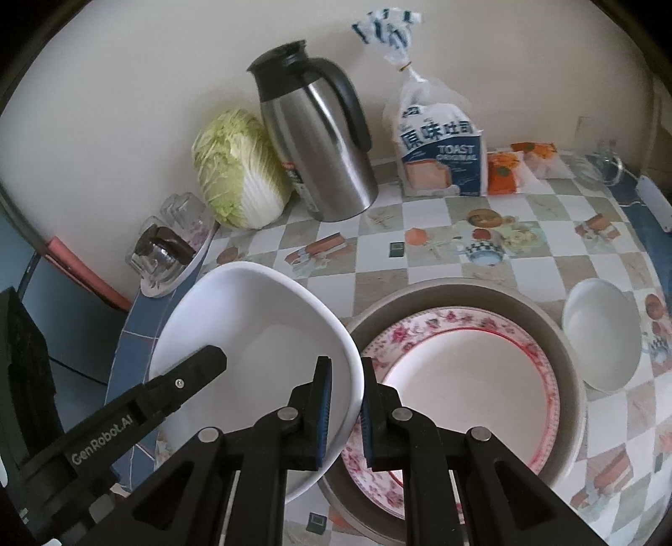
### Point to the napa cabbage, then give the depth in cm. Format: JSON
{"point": [240, 172], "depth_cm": 32.5}

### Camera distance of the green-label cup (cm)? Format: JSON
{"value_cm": null}

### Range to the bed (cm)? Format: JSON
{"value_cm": null}

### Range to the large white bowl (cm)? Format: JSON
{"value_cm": 15.3}

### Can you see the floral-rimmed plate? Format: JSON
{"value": true}

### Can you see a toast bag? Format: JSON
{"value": true}

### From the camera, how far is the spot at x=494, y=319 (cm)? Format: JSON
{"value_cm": 19.2}

